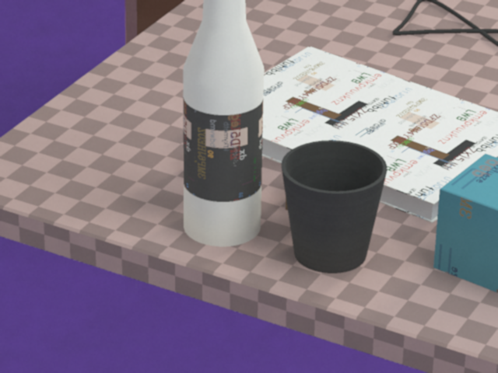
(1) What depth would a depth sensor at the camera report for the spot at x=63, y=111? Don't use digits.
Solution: One hundred sixty-four centimetres
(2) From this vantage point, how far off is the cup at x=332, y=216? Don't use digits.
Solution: One hundred thirty-nine centimetres
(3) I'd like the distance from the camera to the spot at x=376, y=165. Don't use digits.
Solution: One hundred forty-three centimetres
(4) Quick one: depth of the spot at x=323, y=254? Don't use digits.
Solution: One hundred forty-two centimetres
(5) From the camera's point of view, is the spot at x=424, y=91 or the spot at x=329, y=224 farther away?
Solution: The spot at x=424, y=91
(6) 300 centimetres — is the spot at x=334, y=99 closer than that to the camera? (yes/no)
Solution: Yes
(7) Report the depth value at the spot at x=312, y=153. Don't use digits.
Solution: One hundred forty-four centimetres
